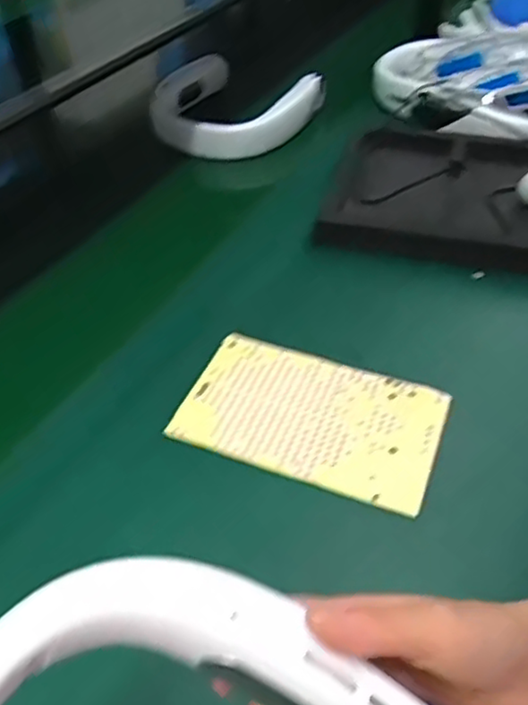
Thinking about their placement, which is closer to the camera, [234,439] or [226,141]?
[234,439]

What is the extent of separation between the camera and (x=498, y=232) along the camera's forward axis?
0.648 meters

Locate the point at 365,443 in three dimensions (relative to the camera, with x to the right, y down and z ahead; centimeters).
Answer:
(7.4, 6.6, 49.5)

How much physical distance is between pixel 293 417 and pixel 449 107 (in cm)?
49.4

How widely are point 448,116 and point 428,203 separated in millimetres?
236

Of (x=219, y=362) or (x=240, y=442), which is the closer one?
(x=240, y=442)

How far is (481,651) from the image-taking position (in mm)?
271

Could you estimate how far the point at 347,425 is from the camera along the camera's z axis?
509mm

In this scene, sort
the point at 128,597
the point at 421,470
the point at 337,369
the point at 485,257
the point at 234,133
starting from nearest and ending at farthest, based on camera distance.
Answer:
the point at 128,597
the point at 421,470
the point at 337,369
the point at 485,257
the point at 234,133

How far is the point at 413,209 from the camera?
64.9cm

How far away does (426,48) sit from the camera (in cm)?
90.4

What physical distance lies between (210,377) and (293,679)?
12.24 inches

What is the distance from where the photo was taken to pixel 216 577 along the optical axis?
10.16 inches

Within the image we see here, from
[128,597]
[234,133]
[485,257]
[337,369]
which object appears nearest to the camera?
[128,597]

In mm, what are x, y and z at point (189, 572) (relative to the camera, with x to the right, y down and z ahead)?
(-28, 81, 254)

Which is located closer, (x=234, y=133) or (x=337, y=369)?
(x=337, y=369)

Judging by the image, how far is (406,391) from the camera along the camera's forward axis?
52.6cm

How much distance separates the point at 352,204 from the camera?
680 millimetres

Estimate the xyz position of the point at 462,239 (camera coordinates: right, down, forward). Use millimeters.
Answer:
(190, -108, 646)

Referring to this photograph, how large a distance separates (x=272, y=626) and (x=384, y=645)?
0.044m

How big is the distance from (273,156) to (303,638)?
66.5 centimetres

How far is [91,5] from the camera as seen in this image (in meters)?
1.690

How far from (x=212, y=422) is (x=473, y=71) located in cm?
63.2
